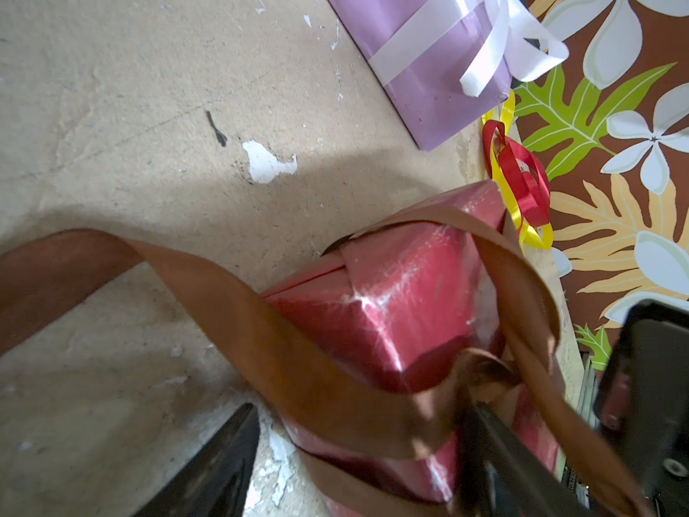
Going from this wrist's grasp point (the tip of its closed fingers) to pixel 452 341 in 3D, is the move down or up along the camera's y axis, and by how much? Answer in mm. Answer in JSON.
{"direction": "up", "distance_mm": 25}

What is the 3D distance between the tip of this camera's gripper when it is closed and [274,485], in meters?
0.060

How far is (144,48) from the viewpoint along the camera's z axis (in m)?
0.124

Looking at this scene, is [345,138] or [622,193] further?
[622,193]

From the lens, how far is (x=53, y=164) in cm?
10.0

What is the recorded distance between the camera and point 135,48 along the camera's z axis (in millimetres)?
122

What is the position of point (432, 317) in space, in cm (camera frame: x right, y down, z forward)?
(2.7, 1.7, 8.7)

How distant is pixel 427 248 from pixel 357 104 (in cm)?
15.6

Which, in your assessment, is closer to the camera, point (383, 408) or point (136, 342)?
point (383, 408)

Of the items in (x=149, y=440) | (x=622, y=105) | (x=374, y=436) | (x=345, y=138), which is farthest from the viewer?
(x=622, y=105)

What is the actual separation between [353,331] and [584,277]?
0.664 m

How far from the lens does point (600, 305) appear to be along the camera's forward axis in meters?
0.530

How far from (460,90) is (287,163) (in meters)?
0.140

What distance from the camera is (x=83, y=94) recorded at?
4.27 inches

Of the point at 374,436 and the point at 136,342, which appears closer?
the point at 374,436

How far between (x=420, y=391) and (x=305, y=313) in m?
0.038

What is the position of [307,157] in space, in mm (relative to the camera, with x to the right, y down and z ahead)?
(-21, -55, 169)

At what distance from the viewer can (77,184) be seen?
0.337ft

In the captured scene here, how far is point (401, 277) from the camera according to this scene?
3.23 inches

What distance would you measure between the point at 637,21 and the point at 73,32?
705mm

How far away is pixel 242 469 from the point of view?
0.286 feet

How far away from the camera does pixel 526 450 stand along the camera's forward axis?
70mm

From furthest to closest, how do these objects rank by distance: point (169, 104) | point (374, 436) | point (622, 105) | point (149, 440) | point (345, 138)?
point (622, 105) > point (345, 138) > point (169, 104) > point (149, 440) > point (374, 436)

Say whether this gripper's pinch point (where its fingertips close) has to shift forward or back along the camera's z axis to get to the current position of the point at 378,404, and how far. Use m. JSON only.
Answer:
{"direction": "back", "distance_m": 0.019}

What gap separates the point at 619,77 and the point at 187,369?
70.3 centimetres

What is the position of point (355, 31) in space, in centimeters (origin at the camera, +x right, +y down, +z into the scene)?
(0.9, -15.8, 21.3)

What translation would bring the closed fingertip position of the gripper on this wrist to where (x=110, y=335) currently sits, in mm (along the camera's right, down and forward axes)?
(-83, -26, 5)
